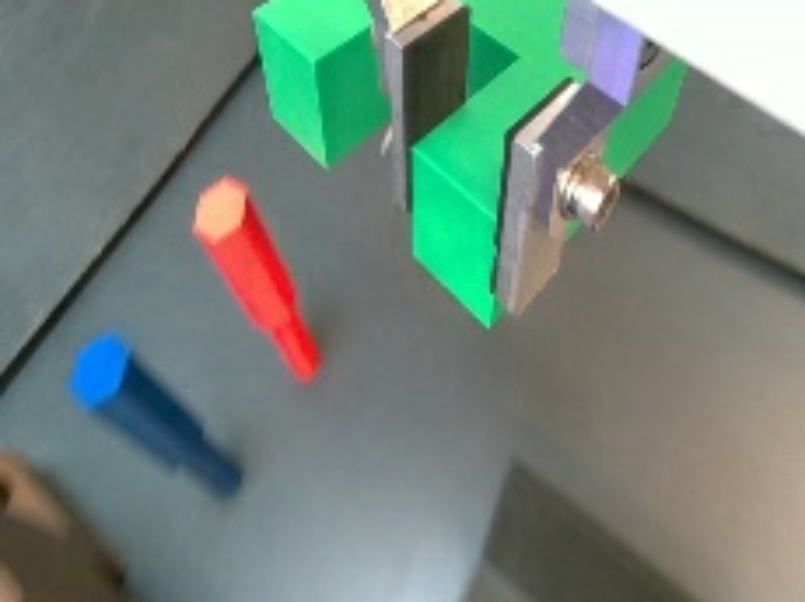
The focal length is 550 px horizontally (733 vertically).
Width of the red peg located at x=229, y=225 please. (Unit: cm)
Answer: About 2.3 cm.
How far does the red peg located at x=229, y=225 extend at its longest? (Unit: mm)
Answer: About 101 mm.
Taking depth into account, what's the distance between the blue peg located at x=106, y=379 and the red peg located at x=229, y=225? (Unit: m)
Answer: About 0.059 m.
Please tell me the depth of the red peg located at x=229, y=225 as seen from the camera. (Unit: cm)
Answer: About 20.9 cm.
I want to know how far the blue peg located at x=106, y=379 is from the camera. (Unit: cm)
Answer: About 19.0 cm.
